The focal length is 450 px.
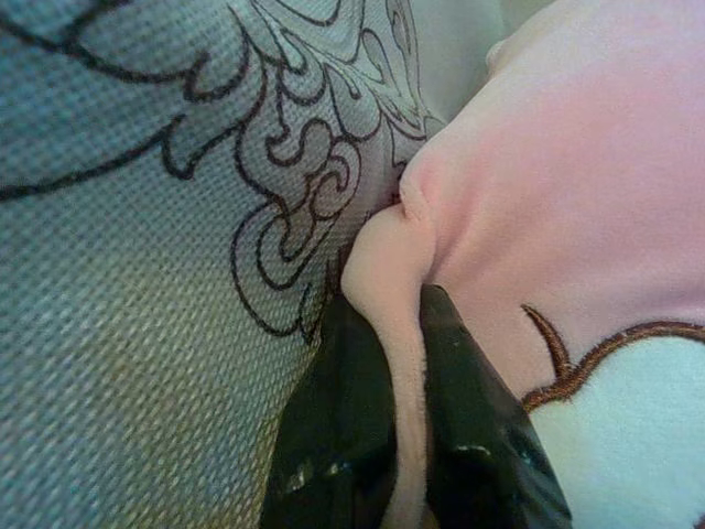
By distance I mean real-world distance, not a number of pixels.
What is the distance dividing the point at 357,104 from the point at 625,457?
0.263 ft

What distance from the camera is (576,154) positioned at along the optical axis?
0.318ft

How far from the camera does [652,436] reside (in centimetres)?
7.6

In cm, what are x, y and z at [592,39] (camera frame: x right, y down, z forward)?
(6.1, -5.8, 11.3)

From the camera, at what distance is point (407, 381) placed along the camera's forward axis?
0.066m

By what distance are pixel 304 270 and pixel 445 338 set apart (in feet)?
0.095

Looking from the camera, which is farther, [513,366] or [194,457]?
[513,366]

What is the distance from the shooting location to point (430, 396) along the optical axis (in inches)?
2.48

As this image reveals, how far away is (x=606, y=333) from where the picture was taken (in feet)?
0.284

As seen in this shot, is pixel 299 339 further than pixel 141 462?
Yes

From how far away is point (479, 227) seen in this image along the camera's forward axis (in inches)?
3.76

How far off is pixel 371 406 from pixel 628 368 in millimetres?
53

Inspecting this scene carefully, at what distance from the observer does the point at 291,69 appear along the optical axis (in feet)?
0.237

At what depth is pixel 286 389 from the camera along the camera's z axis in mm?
79

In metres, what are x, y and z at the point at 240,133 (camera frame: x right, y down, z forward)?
(-0.017, -0.020, 0.067)

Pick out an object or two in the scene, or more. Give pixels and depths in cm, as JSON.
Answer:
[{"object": "patterned grey-blue cloth", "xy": [144, 220], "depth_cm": 6.1}]

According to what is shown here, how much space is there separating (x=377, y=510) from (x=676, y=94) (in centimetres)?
10.2

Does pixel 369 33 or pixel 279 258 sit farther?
pixel 369 33
